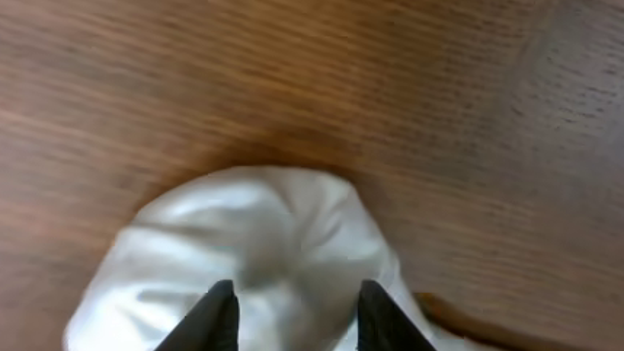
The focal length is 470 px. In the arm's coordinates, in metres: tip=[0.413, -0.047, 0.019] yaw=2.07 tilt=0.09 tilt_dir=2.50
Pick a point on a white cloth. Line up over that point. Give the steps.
White cloth: pixel (266, 227)
Where the gripper would land: (292, 247)
Gap right in the picture: about -0.006 m
Gap up in the picture: about 0.006 m
Picture right, in the arm's axes = (cos(yaw), sin(yaw)) = (cos(2.07), sin(2.07)) = (-0.479, 0.878)
Picture up, in the arm's axes = (-sin(yaw), cos(yaw)) = (-0.878, -0.479)
Move = gap right * picture right + gap up * picture up = -0.006 * (-0.479, 0.878) + 0.006 * (-0.878, -0.479) = (-0.002, -0.008) m
Goal = tip + move = (0.413, -0.047) + (-0.002, -0.008) = (0.411, -0.055) m
Distance to move = sqrt((-0.002)^2 + (-0.008)^2) = 0.008 m
Already lined up (within 0.02 m)? 0.008 < 0.02, so yes
